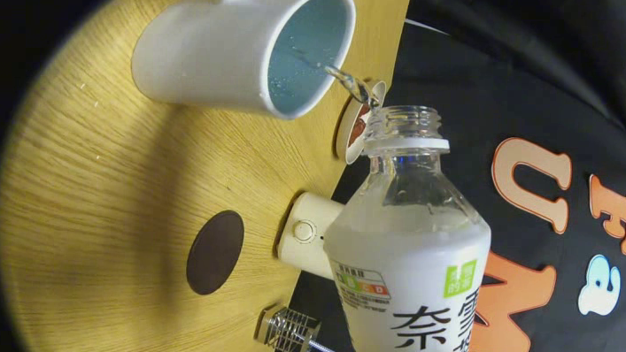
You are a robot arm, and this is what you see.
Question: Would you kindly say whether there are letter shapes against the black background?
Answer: Yes, there are

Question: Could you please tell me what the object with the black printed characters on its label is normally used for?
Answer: Holding a drink

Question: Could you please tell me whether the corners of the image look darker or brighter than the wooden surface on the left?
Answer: The left corners look darker

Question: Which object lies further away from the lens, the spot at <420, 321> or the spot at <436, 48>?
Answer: the spot at <436, 48>

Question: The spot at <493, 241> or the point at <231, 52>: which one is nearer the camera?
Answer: the point at <231, 52>

